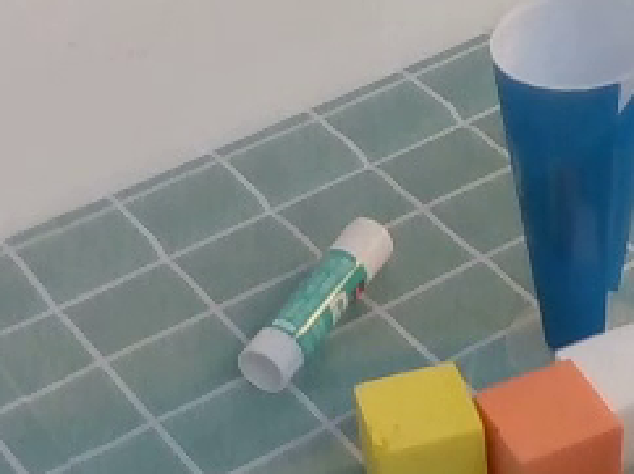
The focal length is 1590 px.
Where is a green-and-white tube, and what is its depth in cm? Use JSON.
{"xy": [354, 257], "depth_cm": 58.6}
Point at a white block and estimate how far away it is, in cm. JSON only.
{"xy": [622, 362], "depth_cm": 51.7}
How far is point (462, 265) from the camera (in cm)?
60.7
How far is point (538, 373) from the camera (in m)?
0.505
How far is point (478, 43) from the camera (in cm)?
71.9
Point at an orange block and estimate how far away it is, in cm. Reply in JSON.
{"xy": [554, 433], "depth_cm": 48.6}
